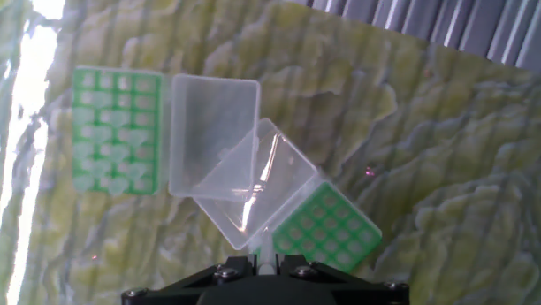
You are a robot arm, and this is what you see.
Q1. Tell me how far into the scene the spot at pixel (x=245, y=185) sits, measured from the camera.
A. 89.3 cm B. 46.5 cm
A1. B

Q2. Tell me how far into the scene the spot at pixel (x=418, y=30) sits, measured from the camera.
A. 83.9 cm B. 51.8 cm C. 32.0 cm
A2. B

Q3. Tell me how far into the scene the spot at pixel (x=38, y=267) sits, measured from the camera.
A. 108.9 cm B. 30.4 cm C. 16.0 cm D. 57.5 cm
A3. D

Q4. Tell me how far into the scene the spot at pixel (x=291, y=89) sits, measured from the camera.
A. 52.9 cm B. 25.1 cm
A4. A

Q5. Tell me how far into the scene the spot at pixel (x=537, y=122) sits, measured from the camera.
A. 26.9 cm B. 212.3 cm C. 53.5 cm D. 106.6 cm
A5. C

